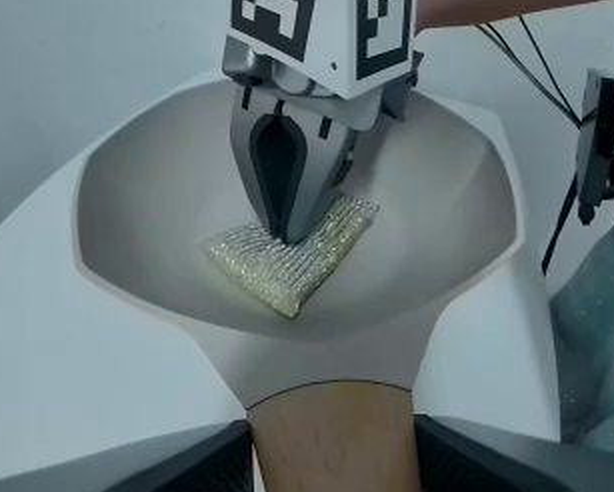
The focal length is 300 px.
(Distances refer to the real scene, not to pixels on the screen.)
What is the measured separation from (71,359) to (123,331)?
0.051 m

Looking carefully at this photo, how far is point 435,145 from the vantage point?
0.253 m

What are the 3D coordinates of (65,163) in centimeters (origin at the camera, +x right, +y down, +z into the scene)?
(-94.7, -34.1, 101.1)

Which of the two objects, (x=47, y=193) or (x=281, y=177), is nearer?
(x=281, y=177)

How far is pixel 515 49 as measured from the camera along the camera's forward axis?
43.4cm

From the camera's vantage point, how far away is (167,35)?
599 mm

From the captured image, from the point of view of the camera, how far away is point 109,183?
0.713 ft

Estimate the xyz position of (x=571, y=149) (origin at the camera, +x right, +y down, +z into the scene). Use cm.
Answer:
(56.0, -22.2, 50.8)

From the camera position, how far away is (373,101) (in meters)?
0.156

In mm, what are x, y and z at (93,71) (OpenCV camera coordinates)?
(-599, -499, 703)

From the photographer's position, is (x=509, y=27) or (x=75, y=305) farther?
(x=509, y=27)

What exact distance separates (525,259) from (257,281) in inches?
9.99

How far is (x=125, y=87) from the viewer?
722 millimetres

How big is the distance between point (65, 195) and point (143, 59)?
524 millimetres

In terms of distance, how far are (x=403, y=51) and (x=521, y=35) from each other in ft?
1.675

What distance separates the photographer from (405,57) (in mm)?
147

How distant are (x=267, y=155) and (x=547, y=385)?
280 millimetres

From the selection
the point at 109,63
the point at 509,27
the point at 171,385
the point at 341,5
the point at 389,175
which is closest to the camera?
the point at 341,5

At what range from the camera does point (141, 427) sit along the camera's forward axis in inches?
6.82

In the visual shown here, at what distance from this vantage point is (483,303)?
22.5 cm

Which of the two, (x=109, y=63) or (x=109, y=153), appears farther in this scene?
(x=109, y=63)

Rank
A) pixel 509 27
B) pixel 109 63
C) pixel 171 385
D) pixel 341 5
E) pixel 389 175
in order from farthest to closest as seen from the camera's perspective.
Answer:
pixel 109 63 > pixel 509 27 > pixel 389 175 > pixel 171 385 > pixel 341 5

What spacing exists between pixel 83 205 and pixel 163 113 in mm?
119
